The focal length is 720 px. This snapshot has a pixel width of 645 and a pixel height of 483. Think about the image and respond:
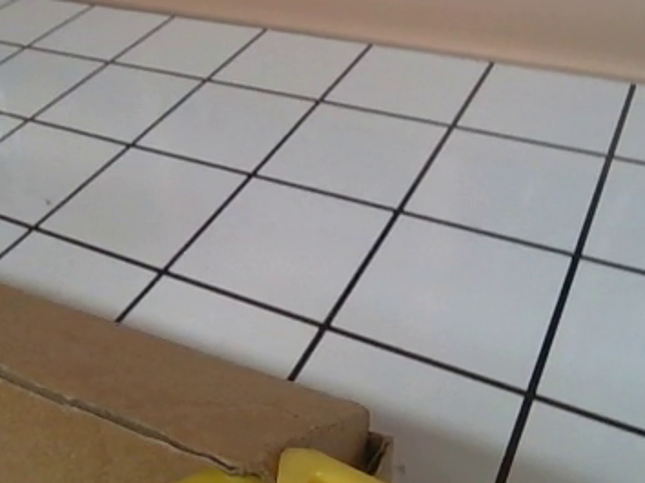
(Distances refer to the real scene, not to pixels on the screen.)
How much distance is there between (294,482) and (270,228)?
1.122 ft

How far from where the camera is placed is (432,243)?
15.95 inches

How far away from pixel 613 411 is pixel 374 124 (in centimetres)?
25.4

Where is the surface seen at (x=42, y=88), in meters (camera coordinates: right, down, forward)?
(-0.230, -0.126, 0.572)

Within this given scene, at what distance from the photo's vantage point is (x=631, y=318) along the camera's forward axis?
0.358 meters

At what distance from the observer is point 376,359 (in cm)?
34.4

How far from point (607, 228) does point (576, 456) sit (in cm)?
15.2

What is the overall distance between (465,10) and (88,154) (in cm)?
31.9

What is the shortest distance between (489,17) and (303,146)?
207 millimetres

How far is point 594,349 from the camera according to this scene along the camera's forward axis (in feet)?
1.131

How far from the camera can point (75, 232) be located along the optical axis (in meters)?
0.425

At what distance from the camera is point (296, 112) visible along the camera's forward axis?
1.705 feet

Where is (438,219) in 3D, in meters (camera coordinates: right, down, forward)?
(0.065, -0.013, 0.420)

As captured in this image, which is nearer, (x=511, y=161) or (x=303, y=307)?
(x=303, y=307)

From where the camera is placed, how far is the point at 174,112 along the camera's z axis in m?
0.529

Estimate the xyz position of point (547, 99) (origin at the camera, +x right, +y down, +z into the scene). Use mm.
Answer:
(156, -99, 516)

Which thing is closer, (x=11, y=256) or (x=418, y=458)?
(x=418, y=458)

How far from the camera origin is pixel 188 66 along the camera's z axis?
586mm

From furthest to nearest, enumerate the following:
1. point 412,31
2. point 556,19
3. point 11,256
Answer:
point 412,31
point 556,19
point 11,256

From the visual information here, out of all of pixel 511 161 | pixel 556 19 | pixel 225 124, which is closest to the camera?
pixel 511 161

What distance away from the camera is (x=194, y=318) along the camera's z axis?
0.369 meters

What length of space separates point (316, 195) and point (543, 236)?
133 mm
